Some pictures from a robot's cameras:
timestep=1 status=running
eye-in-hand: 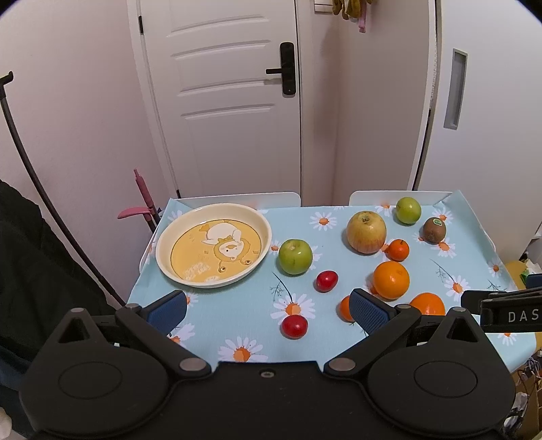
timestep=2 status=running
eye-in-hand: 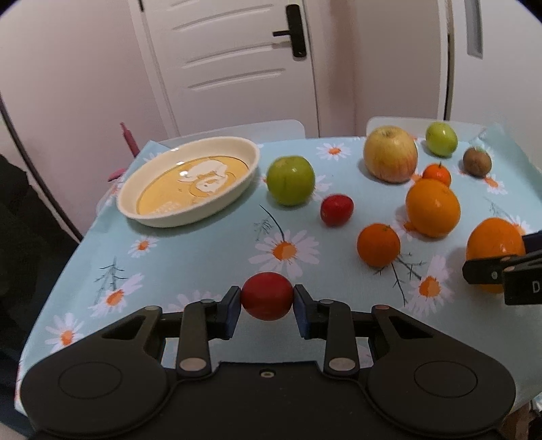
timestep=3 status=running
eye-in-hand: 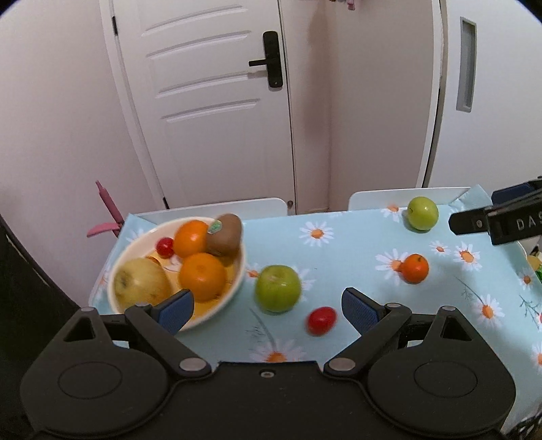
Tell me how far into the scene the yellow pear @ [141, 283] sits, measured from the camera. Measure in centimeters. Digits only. 25.5
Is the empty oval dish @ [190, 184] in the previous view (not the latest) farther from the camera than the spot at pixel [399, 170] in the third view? No
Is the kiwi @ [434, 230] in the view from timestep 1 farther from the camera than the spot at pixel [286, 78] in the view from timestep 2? No
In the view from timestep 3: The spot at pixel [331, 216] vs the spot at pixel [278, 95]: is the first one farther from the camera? No
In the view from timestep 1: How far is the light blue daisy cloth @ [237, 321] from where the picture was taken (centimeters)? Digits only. 34.0
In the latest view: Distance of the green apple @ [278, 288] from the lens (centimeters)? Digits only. 26.4
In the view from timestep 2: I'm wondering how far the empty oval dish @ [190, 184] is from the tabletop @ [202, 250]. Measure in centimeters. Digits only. 13.0
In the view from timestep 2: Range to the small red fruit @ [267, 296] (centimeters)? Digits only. 13.7
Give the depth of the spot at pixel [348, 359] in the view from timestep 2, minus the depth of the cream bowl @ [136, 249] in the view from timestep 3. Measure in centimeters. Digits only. -29.7
